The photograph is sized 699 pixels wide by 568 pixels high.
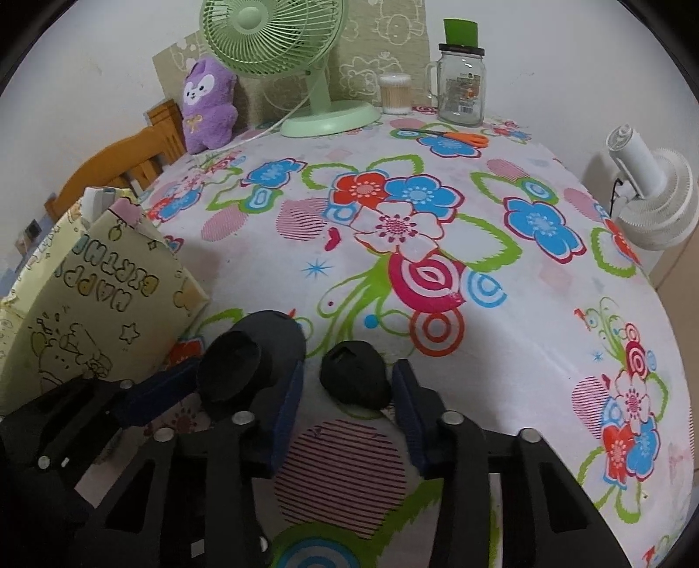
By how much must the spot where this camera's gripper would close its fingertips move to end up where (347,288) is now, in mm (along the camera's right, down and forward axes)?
(-1, -43, 32)

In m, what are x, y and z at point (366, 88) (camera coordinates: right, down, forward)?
(0.037, -0.414, 0.409)

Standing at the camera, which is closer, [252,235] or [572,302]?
[572,302]

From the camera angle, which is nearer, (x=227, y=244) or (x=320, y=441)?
(x=320, y=441)

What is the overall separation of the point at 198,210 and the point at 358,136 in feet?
0.752

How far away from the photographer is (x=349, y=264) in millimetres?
173

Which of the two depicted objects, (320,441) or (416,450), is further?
(320,441)

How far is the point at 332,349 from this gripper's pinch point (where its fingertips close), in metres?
0.014

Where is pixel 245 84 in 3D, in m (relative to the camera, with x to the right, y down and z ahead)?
(-0.214, -0.450, 0.398)

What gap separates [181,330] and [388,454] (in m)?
0.144

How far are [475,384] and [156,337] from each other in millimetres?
181

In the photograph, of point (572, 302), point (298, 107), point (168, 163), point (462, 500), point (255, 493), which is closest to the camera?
point (462, 500)

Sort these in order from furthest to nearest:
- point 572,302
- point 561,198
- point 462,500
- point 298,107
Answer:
point 298,107
point 561,198
point 572,302
point 462,500

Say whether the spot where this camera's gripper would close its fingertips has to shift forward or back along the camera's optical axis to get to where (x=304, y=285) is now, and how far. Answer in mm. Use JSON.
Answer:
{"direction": "forward", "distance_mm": 38}

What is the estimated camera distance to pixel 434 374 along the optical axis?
122mm

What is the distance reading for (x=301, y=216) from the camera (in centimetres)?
21.4

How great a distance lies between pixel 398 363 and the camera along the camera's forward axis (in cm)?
11.4

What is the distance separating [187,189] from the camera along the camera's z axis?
31.2cm

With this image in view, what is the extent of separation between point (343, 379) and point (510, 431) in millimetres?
85

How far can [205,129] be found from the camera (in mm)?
382

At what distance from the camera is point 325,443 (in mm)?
110

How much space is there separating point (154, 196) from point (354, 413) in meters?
0.447

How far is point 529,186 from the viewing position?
212 millimetres

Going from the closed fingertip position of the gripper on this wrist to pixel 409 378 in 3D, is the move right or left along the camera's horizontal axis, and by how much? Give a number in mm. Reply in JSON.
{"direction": "right", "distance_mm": 23}

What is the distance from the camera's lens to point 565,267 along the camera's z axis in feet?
0.484

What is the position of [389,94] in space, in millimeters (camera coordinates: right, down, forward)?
(72, -352, 361)
